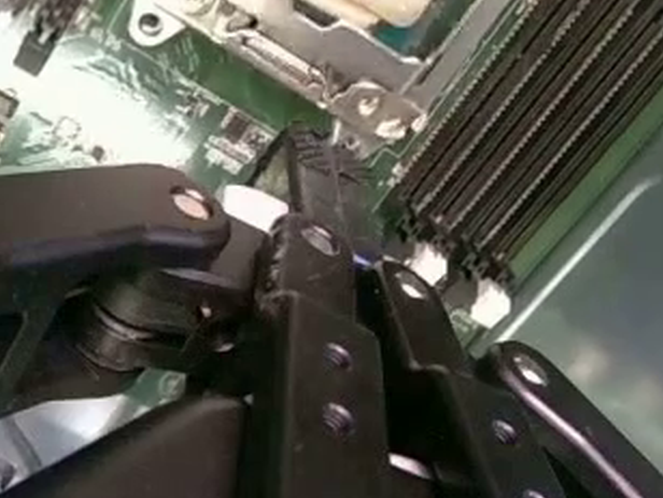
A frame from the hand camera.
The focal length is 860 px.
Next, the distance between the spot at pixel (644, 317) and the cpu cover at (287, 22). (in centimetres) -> It comes to 10.3 cm.
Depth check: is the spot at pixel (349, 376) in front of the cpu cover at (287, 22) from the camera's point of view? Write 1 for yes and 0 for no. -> 1
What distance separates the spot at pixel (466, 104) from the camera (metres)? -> Around 0.207 m.
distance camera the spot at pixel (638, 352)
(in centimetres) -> Roughly 19.3 cm.
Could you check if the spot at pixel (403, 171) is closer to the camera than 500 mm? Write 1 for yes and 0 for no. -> 1
